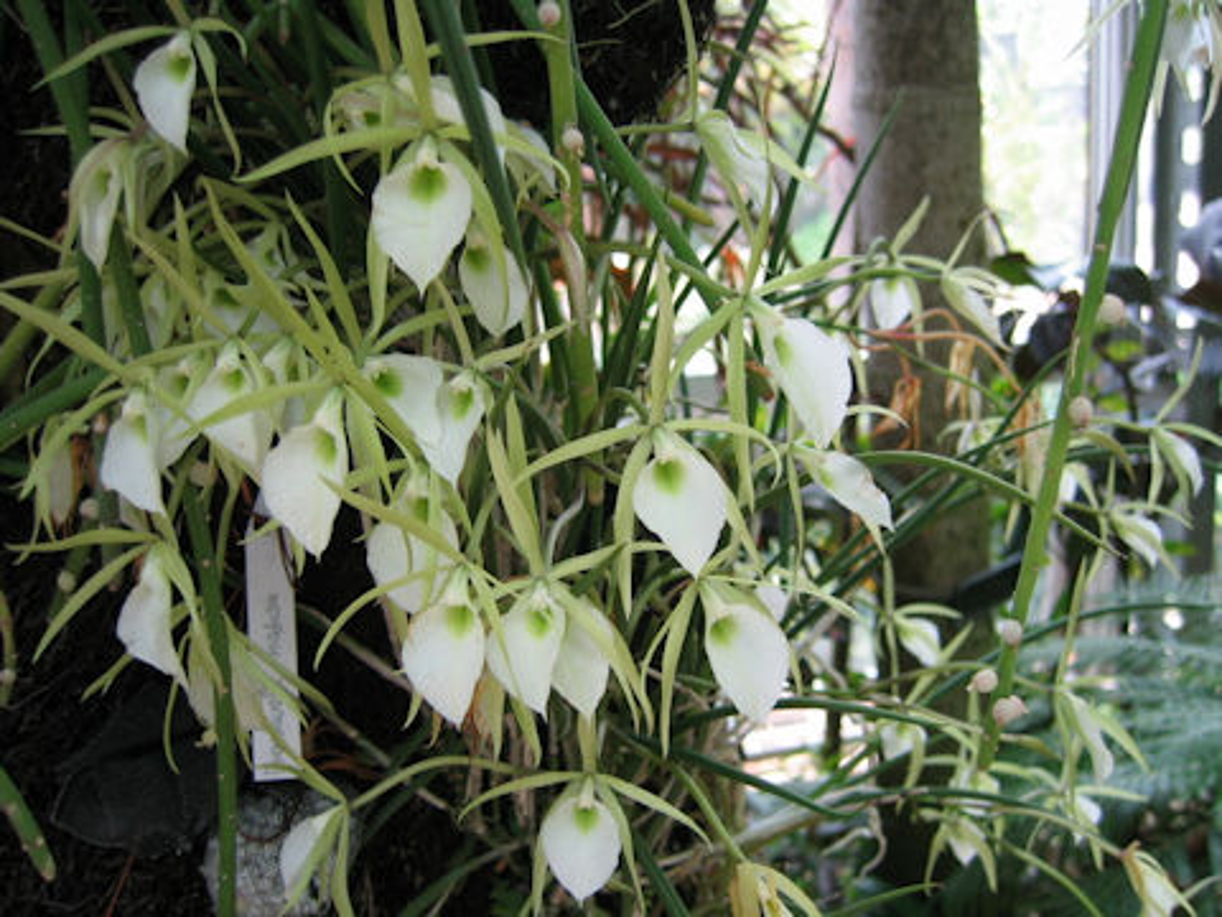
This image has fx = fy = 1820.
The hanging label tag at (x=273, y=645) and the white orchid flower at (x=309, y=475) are fifteen centimetres apart.
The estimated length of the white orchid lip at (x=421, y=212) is four centimetres.
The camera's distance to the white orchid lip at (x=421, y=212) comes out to fifty centimetres.
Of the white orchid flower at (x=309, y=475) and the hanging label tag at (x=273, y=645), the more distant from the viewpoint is the hanging label tag.
